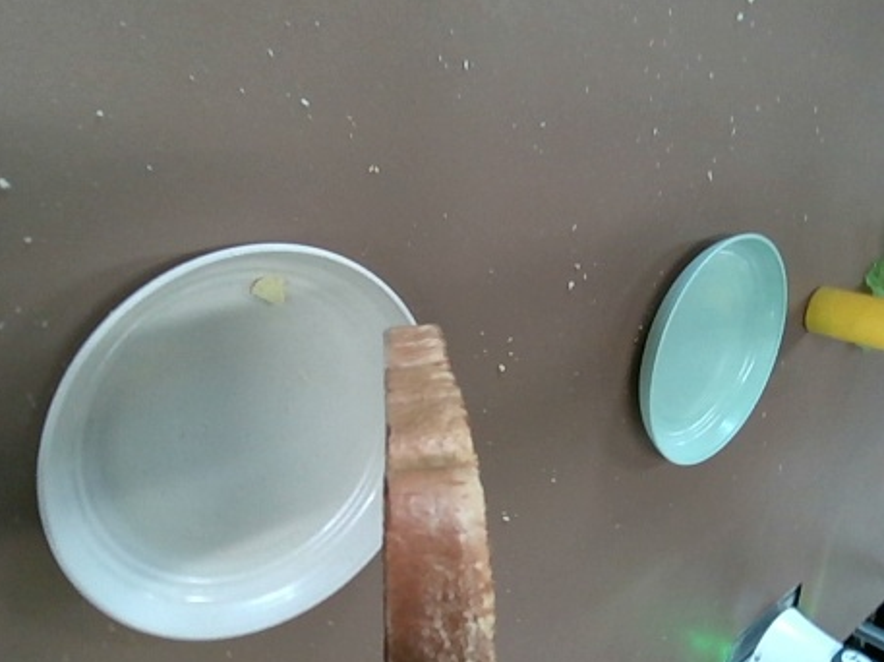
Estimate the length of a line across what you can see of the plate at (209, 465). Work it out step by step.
Actual size ~ 19.0 cm
Edge pixels: (190, 638), (244, 247)
Size in the image = sqrt((244 - 190)**2 + (638 - 247)**2) = 395 px
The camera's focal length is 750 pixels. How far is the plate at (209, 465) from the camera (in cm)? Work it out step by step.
Distance = focal length * actual size / size in the image = 750 * 19.0 / 395 = 36.1 cm
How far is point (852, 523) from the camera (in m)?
1.15
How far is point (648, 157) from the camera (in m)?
0.51
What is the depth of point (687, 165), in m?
0.55
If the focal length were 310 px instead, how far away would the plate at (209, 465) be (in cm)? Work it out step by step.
Distance = focal length * actual size / size in the image = 310 * 19.0 / 395 = 14.9 cm
